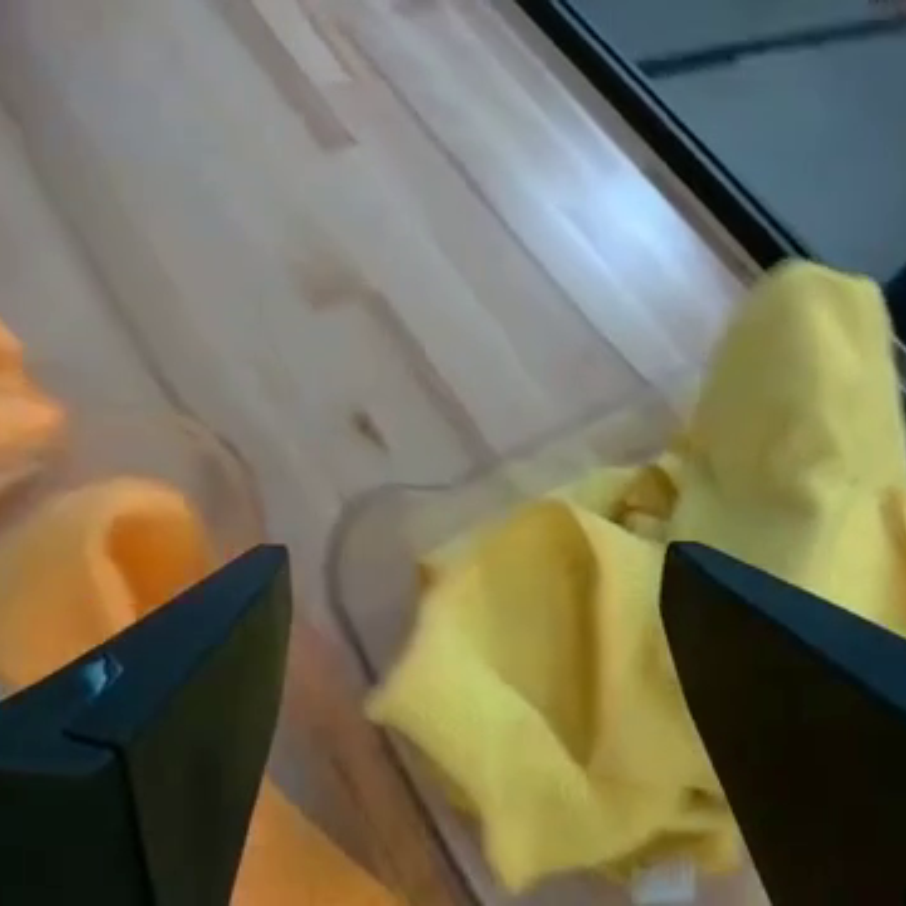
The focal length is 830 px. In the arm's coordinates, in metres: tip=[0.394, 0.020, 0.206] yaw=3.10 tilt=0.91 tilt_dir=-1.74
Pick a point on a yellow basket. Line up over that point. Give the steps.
Yellow basket: at (373, 544)
Spot straight below the gripper: (349, 806)
Error right in the image ≈ 0.005 m
Error up in the image ≈ 0.102 m
Image right, in the arm's axes = (cos(yaw), sin(yaw)) = (cos(3.10), sin(3.10)) = (-0.999, 0.042)
Image up, in the arm's axes = (-sin(yaw), cos(yaw)) = (-0.042, -0.999)
Move = error right × image right + error up × image up = 0.005 × (-0.999, 0.042) + 0.102 × (-0.042, -0.999) = (-0.009, -0.102) m
Target = tip + move = (0.394, 0.020) + (-0.009, -0.102) = (0.385, -0.082) m
Distance to move = √((-0.009)² + (-0.102)²) = 0.102 m
Lined up before the move (within 0.02 m)? 0.102 ≥ 0.02, so no
